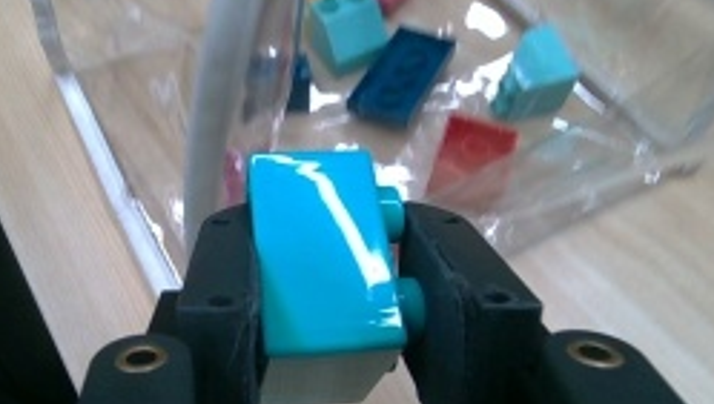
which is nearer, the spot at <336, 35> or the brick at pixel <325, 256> The brick at pixel <325, 256>.
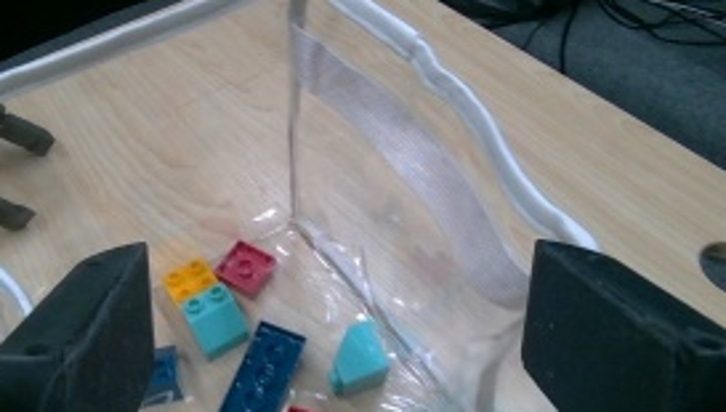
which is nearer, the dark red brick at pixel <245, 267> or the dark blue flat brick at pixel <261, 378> The dark blue flat brick.
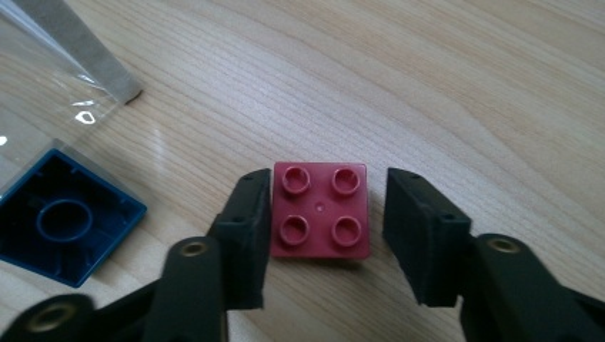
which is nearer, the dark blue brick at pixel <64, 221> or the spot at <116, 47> The dark blue brick at pixel <64, 221>.
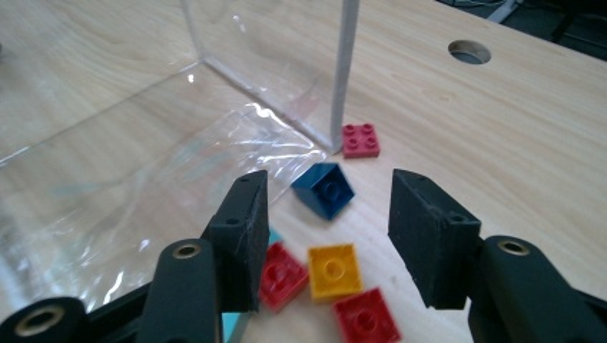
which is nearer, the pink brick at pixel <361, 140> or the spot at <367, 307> The spot at <367, 307>.
